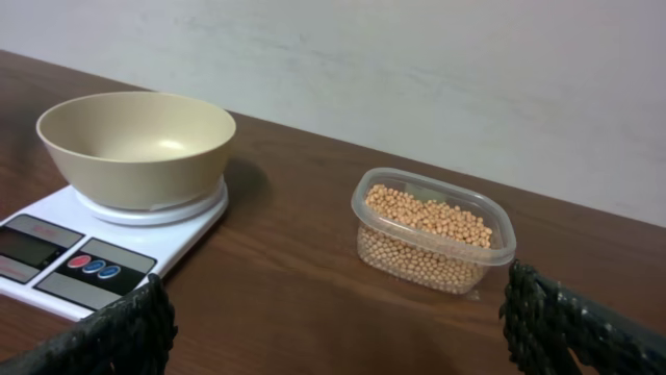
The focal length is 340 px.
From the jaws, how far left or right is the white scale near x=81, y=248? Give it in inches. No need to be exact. Left 8 in.
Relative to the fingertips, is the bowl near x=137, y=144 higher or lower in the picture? Higher.
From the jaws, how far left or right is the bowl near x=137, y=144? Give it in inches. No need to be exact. Left 9 in.
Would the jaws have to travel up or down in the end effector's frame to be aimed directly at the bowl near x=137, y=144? Down.
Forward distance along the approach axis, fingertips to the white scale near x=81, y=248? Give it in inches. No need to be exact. 6 in.
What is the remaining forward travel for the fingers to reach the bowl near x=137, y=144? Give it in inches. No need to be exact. 12 in.
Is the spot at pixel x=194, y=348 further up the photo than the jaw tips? No.
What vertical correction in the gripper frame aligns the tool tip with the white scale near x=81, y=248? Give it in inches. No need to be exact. Down 4 in.
